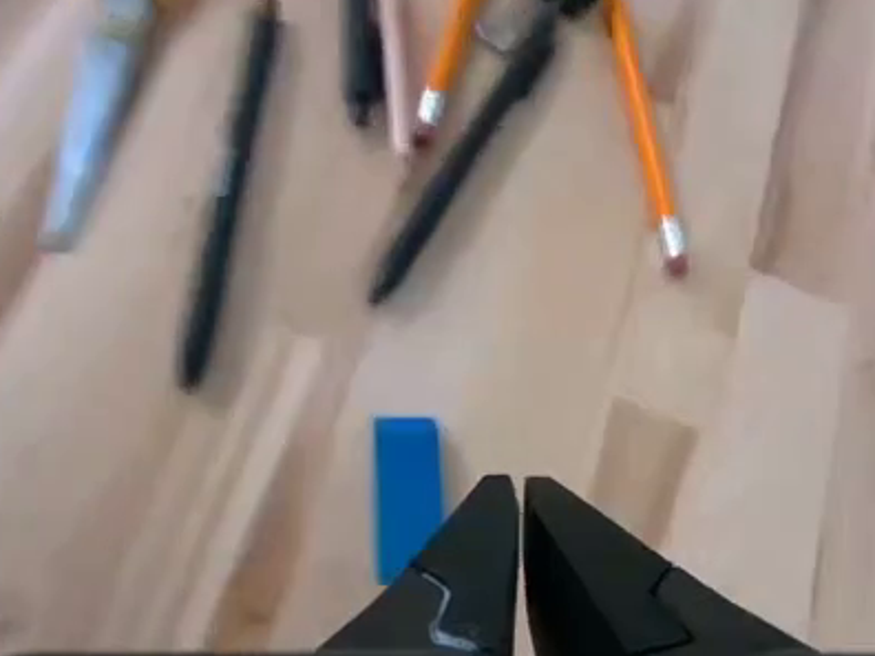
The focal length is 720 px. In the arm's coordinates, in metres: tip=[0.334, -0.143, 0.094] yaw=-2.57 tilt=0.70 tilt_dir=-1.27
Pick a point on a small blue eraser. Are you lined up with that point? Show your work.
Small blue eraser: pixel (407, 493)
Where the gripper would land if lowered vertically: (418, 570)
Offset right in the image ≈ -0.005 m
Offset up in the image ≈ 0.022 m
Image right, in the arm's axes = (cos(yaw), sin(yaw)) = (cos(-2.57), sin(-2.57)) = (-0.841, -0.541)
Image up, in the arm's axes = (-sin(yaw), cos(yaw)) = (0.541, -0.841)
Move = offset right * image right + offset up * image up = -0.005 * (-0.841, -0.541) + 0.022 * (0.541, -0.841) = (0.016, -0.016) m
New position = tip + move = (0.334, -0.143) + (0.016, -0.016) = (0.350, -0.159) m
Length of the move = sqrt(0.016^2 + (-0.016)^2) = 0.023 m
Lined up (within 0.02 m)? 0.023 >= 0.02, so no
